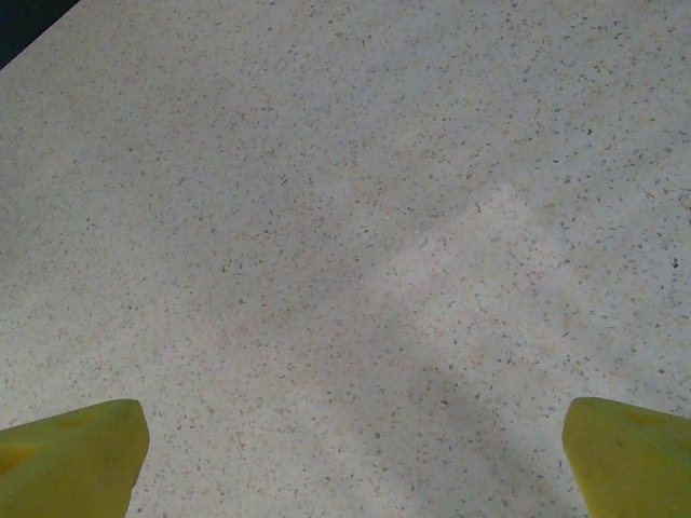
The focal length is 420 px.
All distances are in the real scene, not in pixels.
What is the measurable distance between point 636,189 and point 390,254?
161mm

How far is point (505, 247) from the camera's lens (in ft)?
0.92

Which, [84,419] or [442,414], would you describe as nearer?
[84,419]

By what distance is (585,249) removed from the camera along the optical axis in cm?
26.5

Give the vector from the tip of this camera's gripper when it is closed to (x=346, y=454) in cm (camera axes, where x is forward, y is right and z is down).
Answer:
(19.4, -0.2, 9.6)

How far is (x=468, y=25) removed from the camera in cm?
31.8

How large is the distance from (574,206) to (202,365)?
0.29m

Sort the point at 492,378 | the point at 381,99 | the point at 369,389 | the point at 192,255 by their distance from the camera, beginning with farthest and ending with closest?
the point at 192,255 > the point at 381,99 > the point at 369,389 > the point at 492,378

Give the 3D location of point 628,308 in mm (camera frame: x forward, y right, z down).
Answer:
(252, 169, 27)

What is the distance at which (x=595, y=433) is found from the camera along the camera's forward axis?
0.08 metres

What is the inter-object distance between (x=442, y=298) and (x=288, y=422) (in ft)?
0.46

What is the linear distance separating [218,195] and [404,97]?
17.3 centimetres

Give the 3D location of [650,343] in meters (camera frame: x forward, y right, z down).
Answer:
(0.245, 0.178, 0.047)

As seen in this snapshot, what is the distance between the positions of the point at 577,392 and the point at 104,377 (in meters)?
0.37

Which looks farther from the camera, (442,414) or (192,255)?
(192,255)

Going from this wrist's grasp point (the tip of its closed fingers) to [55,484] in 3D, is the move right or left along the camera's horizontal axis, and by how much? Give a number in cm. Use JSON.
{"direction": "left", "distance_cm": 4.8}

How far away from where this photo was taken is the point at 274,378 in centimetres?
31.4

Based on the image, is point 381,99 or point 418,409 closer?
point 418,409

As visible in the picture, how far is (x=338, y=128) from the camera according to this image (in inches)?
13.23

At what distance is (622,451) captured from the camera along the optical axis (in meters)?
0.07

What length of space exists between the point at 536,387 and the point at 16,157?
1.795ft

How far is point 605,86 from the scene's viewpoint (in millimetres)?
279

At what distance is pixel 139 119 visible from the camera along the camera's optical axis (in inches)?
16.01

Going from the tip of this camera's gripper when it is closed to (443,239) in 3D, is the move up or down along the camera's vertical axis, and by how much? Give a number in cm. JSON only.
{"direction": "up", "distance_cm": 5.2}

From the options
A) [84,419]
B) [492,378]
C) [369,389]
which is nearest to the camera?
[84,419]

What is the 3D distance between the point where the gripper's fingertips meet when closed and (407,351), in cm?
20.0

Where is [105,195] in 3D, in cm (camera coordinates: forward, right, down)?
(40.2, -23.1, -6.5)
